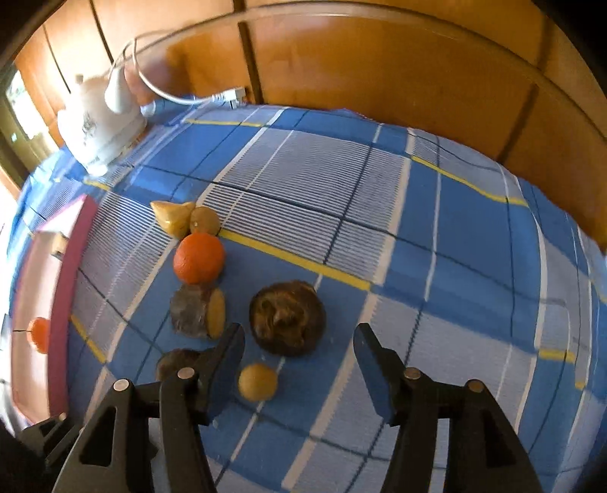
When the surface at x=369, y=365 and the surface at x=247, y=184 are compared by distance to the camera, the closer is the surface at x=369, y=365.
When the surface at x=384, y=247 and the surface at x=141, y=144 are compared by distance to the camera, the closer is the surface at x=384, y=247.
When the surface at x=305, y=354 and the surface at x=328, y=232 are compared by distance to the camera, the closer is the surface at x=305, y=354.
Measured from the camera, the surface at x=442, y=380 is twelve centimetres away.
